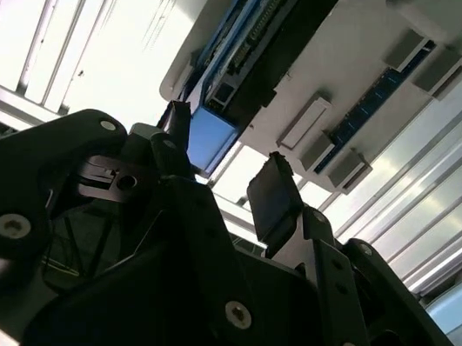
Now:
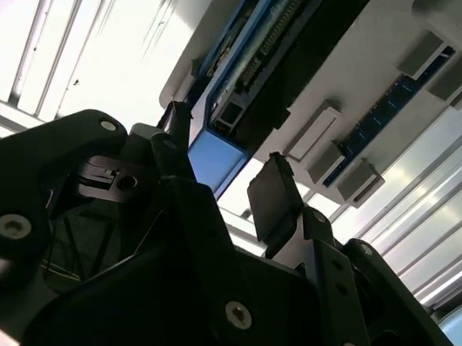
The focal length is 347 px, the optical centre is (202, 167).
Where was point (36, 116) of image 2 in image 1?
[42, 105]
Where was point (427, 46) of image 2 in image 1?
[410, 41]
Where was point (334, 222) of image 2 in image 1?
[326, 210]
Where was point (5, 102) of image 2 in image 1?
[13, 91]
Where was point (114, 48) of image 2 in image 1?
[117, 40]
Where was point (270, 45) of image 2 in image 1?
[258, 31]
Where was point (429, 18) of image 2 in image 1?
[399, 9]
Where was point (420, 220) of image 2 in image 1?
[407, 208]
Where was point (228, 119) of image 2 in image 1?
[221, 98]
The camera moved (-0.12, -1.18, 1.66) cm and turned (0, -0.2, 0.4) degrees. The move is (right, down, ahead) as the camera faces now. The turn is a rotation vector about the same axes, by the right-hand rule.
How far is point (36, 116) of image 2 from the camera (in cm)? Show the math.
Match in image 1: (42, 105)
Lens distortion: small
Without the rotation = (42, 105) rotated by (0, 0.2, -0.4) degrees = (43, 106)
Parallax in y = 106 - 116 = -10 px
Pixels from centre = 106 - 167 = -61 px
Depth = (focal length * move down - pixels from centre * move ahead) / parallax = (347 * (-1.18) - (-61) * 1.66) / (-10) = (-409.46 - (-101.26)) / (-10) = -308.2 / (-10) = 30.8 cm
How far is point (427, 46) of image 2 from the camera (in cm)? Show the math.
Match in image 1: (410, 41)
Lens distortion: small
Without the rotation = (410, 41) rotated by (0, 0.2, -0.4) degrees = (411, 39)
Parallax in x = 411 - 427 = -16 px
Pixels from centre = 411 - 202 = 209 px
Depth = (focal length * move right - pixels from centre * move ahead) / parallax = (347 * (-0.12) - 209 * 1.66) / (-16) = (-41.64 - 346.94) / (-16) = -388.58 / (-16) = 24.3 cm
